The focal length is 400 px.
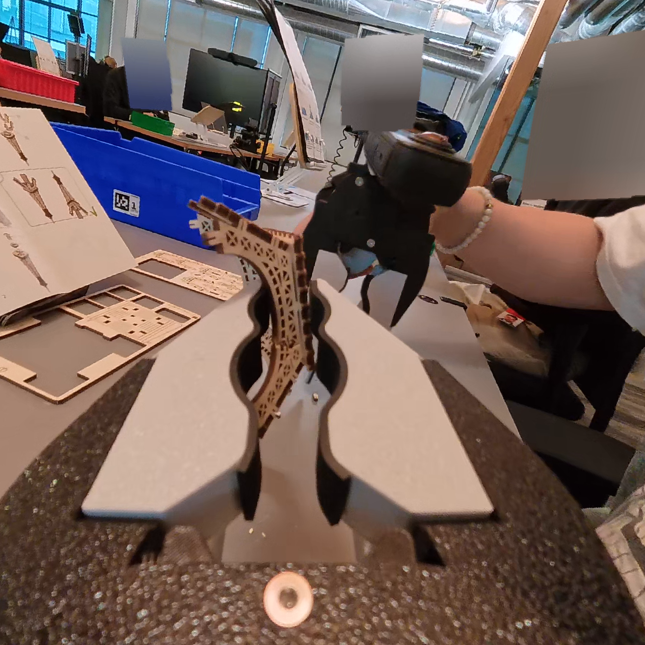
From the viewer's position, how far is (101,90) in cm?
330.2

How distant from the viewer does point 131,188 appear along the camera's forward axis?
0.543 meters

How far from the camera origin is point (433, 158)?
19.8cm

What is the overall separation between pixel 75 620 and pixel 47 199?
1.229ft

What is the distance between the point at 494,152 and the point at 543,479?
433.2 cm

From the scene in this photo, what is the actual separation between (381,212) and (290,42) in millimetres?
1242

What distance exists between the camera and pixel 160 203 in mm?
548

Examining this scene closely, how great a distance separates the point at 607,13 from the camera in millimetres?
3350

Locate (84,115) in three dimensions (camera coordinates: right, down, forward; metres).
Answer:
(-1.913, -1.656, 3.044)

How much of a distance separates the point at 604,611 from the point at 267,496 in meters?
0.179

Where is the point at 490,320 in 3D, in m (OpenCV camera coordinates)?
(0.463, -0.007, 1.166)

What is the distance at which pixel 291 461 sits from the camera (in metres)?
0.240

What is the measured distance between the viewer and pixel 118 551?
0.183 feet

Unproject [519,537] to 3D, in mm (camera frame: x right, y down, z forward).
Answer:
(30, 33, 63)

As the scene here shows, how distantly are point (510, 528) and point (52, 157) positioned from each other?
0.432 m

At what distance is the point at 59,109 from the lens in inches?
75.24

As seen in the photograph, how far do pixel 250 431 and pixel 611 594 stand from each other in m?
0.059

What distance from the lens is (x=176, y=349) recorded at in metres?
0.097
